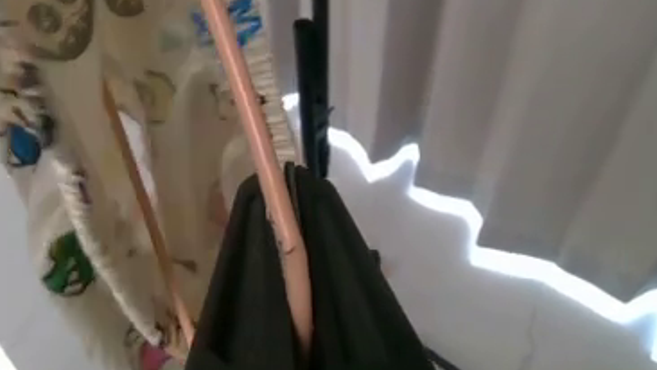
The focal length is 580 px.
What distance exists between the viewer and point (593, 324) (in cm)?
126.3

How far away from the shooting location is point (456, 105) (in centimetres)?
121.3

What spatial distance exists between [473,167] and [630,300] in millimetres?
374

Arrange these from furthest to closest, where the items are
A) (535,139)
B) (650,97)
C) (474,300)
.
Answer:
(474,300), (535,139), (650,97)

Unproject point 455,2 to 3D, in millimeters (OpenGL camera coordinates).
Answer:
(217, 323, -1083)

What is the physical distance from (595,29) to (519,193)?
0.36 m

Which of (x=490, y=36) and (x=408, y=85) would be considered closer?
(x=490, y=36)

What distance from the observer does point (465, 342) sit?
1.26m

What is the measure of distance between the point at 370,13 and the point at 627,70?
1.582ft

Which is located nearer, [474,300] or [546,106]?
[546,106]

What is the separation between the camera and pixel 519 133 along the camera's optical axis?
1.11m

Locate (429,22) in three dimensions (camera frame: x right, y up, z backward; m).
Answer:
(0.187, 0.310, -1.159)

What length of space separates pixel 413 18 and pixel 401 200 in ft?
1.54

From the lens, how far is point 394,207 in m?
1.47

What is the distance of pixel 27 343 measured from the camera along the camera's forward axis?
121.8 cm

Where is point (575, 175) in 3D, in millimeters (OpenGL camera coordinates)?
(422, 17, -1093)

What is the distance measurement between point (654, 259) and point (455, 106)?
17.17 inches

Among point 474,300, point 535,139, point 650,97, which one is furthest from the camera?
point 474,300

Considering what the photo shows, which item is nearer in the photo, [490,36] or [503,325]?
[490,36]

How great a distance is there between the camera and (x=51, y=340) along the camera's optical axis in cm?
122.6

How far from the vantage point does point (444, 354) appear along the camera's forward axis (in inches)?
48.96

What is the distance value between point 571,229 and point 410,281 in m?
0.35

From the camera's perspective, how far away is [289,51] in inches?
55.88
